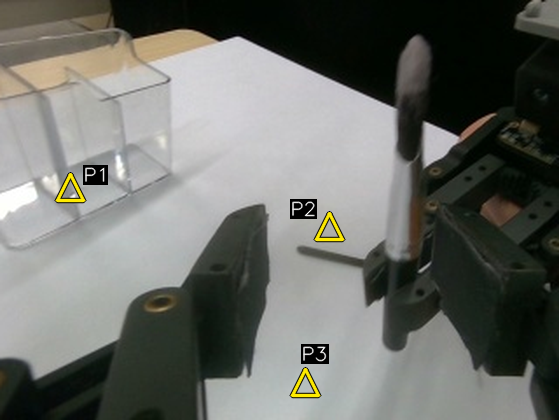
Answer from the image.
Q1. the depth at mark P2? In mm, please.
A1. 317 millimetres

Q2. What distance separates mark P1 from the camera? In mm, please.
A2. 262 millimetres

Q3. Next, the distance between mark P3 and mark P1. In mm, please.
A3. 194 millimetres

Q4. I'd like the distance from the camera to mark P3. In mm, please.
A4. 220 millimetres

